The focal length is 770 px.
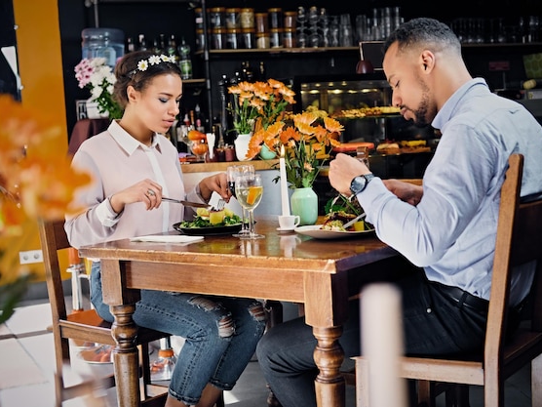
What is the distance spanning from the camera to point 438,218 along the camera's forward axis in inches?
73.1

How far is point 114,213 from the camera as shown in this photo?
254 centimetres

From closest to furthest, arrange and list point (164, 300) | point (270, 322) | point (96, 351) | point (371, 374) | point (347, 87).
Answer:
point (371, 374)
point (164, 300)
point (270, 322)
point (96, 351)
point (347, 87)

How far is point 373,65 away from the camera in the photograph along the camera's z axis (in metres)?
6.19

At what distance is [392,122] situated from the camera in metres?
6.31

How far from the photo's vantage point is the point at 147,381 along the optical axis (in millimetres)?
3035

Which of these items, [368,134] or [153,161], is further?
[368,134]

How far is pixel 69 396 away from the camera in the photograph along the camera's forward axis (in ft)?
6.18

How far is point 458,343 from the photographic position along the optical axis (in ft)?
6.56

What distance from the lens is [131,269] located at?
235 cm

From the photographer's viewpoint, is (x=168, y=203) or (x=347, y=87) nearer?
(x=168, y=203)

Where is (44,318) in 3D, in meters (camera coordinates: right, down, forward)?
(-1.59, 0.81, 5.40)

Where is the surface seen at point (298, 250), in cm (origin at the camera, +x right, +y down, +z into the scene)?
(7, 12, 204)

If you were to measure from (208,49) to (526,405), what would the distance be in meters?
4.25

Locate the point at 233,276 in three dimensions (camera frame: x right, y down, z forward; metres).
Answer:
(-0.10, 0.20, 2.10)

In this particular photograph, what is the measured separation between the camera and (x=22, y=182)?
50 cm

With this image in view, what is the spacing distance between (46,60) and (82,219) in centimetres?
401

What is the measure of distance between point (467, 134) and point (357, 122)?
439 centimetres

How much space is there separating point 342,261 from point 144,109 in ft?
4.35

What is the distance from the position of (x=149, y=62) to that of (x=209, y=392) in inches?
49.6

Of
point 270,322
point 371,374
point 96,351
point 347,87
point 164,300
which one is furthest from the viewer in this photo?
point 347,87

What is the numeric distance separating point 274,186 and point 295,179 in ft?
7.00

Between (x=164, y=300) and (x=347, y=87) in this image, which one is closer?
(x=164, y=300)
